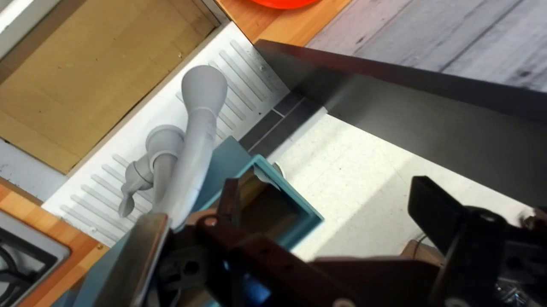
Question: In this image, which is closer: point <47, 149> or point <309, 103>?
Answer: point <309, 103>

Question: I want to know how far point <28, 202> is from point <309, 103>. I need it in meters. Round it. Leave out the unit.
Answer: 0.36

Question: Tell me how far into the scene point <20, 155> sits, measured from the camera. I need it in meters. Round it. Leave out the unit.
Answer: 0.43

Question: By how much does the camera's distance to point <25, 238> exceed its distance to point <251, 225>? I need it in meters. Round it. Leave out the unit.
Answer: 0.07

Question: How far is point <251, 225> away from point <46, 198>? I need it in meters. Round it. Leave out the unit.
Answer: 0.28

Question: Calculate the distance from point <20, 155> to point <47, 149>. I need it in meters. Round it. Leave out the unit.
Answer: 0.03

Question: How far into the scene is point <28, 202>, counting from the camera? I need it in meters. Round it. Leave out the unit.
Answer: 0.38

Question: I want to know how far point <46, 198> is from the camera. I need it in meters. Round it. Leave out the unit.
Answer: 0.40

